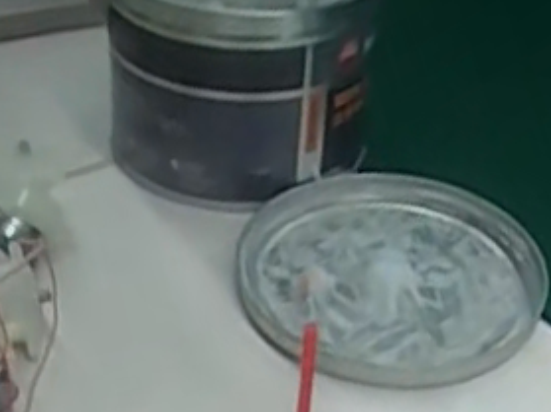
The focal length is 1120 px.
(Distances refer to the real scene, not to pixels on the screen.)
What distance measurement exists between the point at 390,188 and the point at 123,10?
0.494 feet

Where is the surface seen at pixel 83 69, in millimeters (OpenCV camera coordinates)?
(-110, -78, 643)

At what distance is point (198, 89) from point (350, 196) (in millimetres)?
92

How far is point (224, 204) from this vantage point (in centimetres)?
52.0

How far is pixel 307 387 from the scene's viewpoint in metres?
0.422

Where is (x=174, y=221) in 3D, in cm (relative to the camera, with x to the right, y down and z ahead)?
(-4.6, 0.7, 51.5)

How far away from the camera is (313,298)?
46.9 centimetres

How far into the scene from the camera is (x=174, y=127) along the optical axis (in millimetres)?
509

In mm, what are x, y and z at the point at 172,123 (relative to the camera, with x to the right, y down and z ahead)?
(-47, -38, 509)

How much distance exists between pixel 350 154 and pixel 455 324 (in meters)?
0.114

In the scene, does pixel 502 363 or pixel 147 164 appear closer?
pixel 502 363

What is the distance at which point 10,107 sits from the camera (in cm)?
65.3

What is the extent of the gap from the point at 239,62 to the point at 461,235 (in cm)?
13.1

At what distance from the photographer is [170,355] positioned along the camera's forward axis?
1.479 feet

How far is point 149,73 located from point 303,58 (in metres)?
0.069

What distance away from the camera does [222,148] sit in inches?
20.04

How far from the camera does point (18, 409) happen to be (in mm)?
416

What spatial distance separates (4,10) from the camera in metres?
0.631

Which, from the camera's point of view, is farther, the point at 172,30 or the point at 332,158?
the point at 332,158

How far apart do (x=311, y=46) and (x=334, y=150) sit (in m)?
0.071

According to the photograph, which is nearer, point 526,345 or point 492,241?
point 526,345
